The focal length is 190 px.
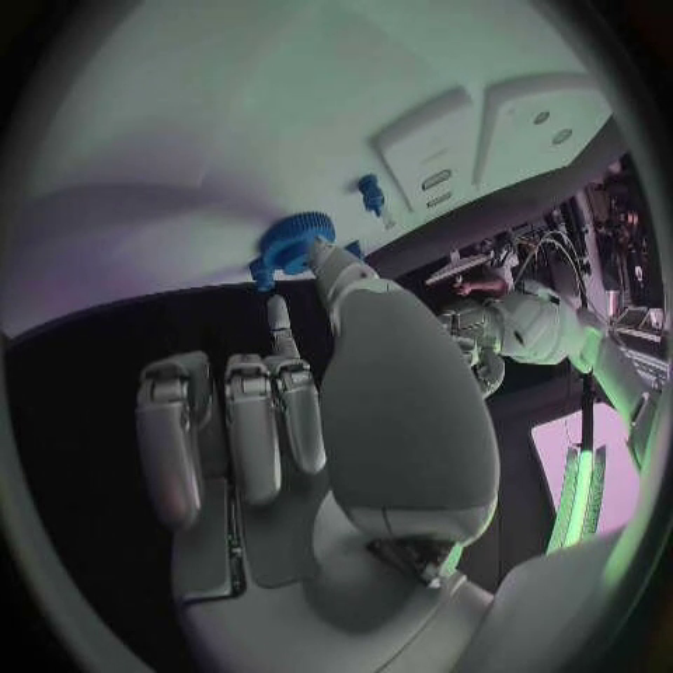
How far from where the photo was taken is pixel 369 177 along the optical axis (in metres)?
0.101

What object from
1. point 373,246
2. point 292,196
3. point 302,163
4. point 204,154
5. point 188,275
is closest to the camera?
point 204,154

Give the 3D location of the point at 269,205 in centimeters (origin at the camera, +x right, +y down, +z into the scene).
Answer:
(-3.6, -6.1, 9.6)

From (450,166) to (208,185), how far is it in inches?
5.61

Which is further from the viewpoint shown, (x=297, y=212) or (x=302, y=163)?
(x=297, y=212)

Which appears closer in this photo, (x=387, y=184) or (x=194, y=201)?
(x=194, y=201)

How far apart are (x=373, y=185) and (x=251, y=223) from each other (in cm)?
7.9

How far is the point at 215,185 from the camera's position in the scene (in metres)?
0.063

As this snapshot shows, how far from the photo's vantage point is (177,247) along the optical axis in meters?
0.085

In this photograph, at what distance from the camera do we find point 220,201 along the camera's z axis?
0.242 feet

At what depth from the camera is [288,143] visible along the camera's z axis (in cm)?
6.1

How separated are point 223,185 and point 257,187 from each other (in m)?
0.017

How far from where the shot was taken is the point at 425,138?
0.222 ft

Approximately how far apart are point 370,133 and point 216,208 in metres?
0.081

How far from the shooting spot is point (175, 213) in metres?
0.063

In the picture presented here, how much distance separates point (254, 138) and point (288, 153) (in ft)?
0.060

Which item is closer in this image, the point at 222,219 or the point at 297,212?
the point at 222,219

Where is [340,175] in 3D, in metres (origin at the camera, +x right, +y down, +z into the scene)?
(0.004, -0.074, 0.094)

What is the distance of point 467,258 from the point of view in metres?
1.149

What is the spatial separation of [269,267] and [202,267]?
55mm

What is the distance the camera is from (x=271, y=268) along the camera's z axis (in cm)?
15.3

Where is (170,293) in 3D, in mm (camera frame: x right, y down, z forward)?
(-142, -30, 128)

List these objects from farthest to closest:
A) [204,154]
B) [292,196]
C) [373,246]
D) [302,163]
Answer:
[373,246], [292,196], [302,163], [204,154]
